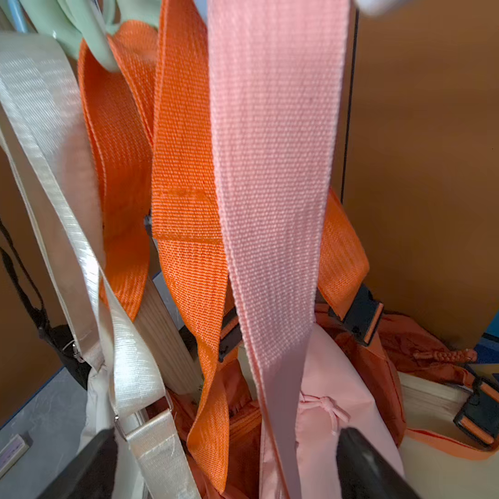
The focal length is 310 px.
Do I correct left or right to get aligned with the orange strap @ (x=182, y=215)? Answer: left
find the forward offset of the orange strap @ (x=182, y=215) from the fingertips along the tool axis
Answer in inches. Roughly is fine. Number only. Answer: 3
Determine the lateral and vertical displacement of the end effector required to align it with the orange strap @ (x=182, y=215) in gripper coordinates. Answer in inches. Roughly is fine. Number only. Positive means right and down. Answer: -1, -2
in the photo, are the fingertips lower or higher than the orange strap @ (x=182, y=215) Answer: lower
